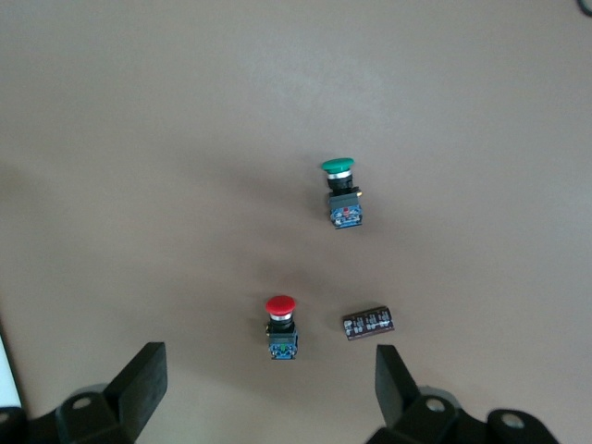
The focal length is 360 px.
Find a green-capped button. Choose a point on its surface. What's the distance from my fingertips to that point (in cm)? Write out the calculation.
Where the fingertips would meet: at (274, 353), depth: about 16.4 cm
Green-capped button: at (338, 166), depth: about 40.3 cm
Forward = object depth - fingertip depth = 40.3 - 16.4 = 23.9 cm
Right of the fingertips: about 5.5 cm
Down from the fingertips: about -12.4 cm
Distance = sqrt(forward^2 + right^2 + down^2) = sqrt(23.9^2 + 5.5^2 + (-12.4)^2) = 27.5 cm
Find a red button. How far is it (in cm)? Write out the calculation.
Location: (280, 305)
Opposite edges: (265, 305), (294, 305)
Size in pixels = 294 - 265 = 29 px
Real size: about 3.6 cm
Depth = focal length * real size / size in pixels = 360 * 3.6 / 29 = 44.7 cm
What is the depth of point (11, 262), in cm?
48.7
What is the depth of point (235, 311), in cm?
48.6
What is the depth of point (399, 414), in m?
0.116
